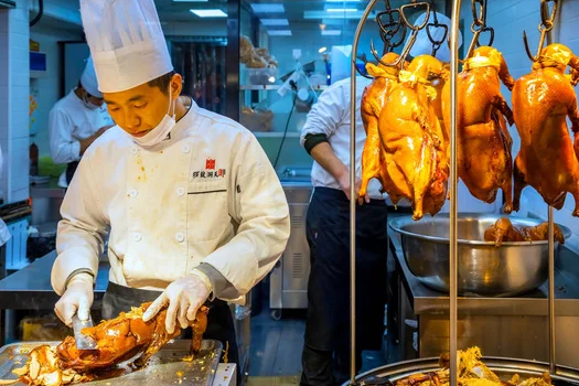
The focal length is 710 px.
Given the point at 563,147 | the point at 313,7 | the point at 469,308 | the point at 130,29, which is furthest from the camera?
the point at 313,7

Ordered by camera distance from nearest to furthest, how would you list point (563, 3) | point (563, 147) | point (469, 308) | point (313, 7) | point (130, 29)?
1. point (563, 147)
2. point (130, 29)
3. point (469, 308)
4. point (563, 3)
5. point (313, 7)

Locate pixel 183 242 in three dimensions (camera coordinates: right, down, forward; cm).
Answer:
(-30, 14, 203)

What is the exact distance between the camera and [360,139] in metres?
3.17

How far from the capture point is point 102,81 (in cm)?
196

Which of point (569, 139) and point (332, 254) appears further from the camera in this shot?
point (332, 254)

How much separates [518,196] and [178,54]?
181 cm

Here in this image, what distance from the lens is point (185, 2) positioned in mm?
3075

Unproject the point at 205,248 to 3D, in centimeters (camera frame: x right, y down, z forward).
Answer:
(-24, 16, 204)

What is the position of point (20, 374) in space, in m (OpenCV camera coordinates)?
(-0.57, 0.38, 1.50)

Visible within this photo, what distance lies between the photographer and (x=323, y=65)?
3535 millimetres

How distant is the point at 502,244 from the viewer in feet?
7.21

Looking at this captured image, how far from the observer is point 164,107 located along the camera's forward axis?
2.04 m

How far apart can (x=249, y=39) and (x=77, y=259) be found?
1.69m

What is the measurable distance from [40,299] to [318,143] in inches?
52.9

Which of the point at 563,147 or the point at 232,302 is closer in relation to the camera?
the point at 563,147

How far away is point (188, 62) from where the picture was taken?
2995 millimetres

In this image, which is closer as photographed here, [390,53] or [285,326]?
[390,53]

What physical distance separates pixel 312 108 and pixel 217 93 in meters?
0.45

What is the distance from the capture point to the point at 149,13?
2.04 m

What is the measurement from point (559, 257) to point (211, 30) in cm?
175

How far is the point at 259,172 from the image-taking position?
2069mm

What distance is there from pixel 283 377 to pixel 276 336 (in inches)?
11.8
